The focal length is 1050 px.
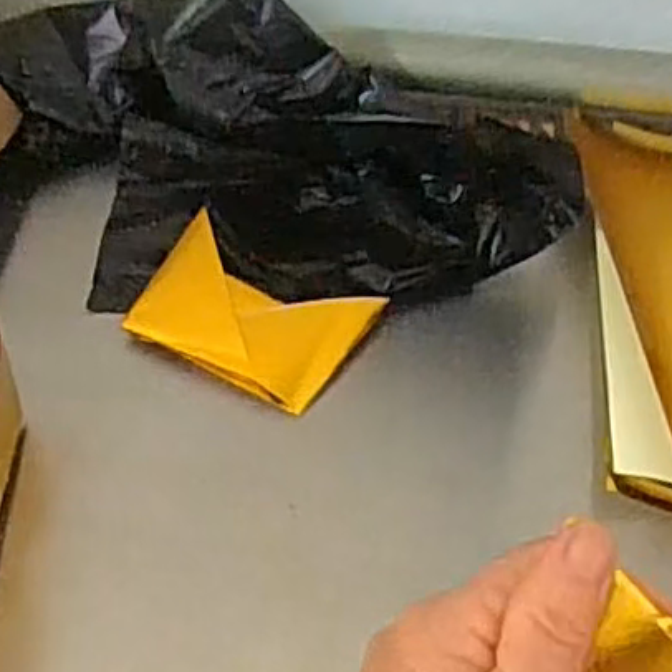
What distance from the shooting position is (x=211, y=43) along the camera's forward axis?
0.516 m

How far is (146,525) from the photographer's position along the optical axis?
1.332 ft

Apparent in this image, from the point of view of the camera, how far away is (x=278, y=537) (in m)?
0.399

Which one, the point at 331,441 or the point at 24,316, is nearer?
the point at 331,441

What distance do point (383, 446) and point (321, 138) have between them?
0.578ft

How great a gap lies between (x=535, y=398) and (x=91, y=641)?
8.33 inches

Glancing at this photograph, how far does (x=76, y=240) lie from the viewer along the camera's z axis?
0.521 metres

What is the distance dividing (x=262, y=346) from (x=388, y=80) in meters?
0.163

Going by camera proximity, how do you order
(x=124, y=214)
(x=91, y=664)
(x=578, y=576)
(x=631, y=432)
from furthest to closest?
1. (x=124, y=214)
2. (x=631, y=432)
3. (x=91, y=664)
4. (x=578, y=576)

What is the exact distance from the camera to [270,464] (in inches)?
16.71

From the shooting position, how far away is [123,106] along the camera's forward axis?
55.8cm

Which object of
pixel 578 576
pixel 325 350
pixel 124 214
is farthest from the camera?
pixel 124 214

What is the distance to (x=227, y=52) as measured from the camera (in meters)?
0.518

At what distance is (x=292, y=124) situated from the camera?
53.3 cm

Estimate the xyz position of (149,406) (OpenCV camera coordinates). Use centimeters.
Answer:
(-8.0, 3.0, 44.6)

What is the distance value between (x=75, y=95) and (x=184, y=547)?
10.78 inches

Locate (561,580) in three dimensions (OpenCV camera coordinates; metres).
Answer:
(0.059, 0.063, 0.270)

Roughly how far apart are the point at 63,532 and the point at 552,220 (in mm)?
263

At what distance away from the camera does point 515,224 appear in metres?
0.499

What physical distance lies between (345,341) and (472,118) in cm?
13.4

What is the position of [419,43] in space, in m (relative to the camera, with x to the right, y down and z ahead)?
(0.044, -0.155, 0.568)

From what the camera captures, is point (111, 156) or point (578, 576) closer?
point (578, 576)

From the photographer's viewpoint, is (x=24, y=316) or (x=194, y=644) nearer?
(x=194, y=644)
